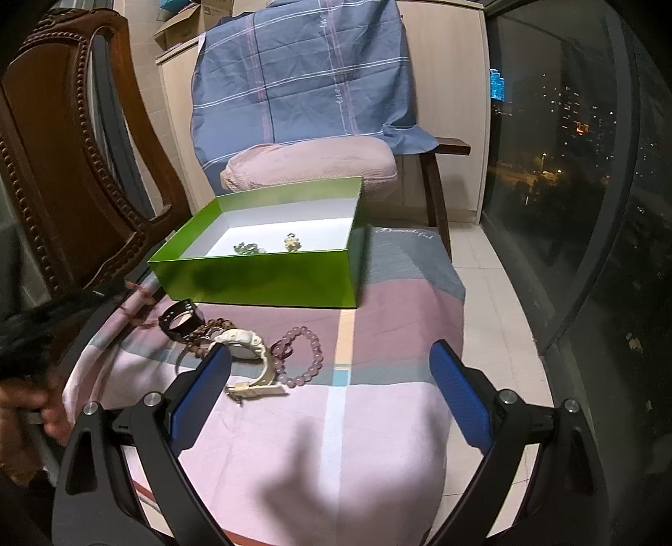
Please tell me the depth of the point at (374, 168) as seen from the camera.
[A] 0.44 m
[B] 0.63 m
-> [A]
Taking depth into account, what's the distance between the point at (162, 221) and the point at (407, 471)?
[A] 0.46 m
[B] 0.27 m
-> [A]
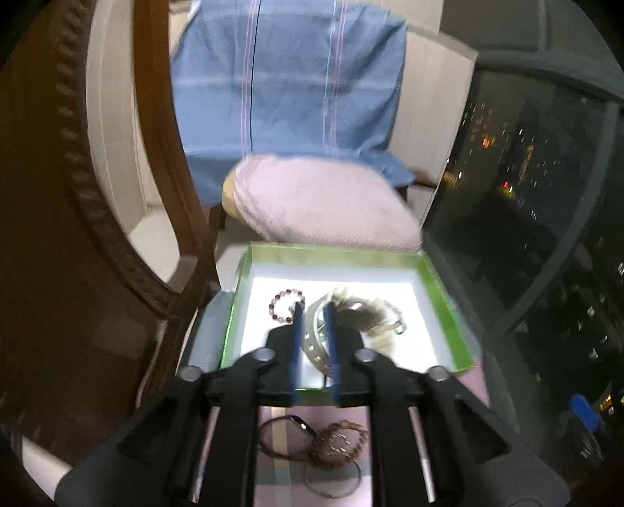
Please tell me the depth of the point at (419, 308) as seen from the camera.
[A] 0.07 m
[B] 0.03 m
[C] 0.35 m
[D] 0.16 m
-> [C]
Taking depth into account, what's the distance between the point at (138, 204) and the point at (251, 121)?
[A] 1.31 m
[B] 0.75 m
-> [B]
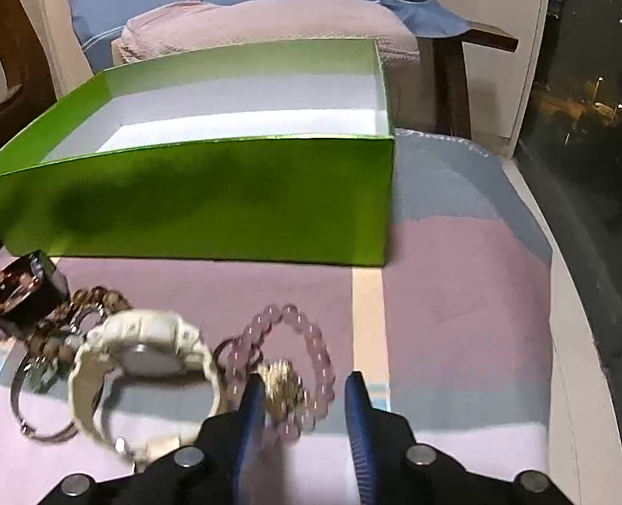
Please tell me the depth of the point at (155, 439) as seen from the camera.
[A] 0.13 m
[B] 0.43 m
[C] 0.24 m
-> [A]
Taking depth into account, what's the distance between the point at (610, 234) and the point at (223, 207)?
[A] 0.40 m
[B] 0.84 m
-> [B]
